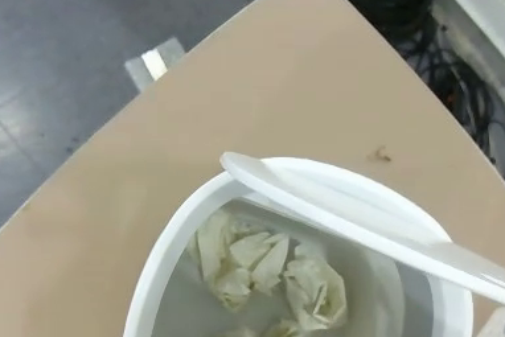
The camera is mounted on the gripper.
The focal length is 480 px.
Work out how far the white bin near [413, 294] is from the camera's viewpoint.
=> 22.0 cm
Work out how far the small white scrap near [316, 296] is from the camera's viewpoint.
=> 28.4 cm
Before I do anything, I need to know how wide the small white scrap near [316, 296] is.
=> 3.5 cm
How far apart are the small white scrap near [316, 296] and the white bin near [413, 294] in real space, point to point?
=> 7.7 cm
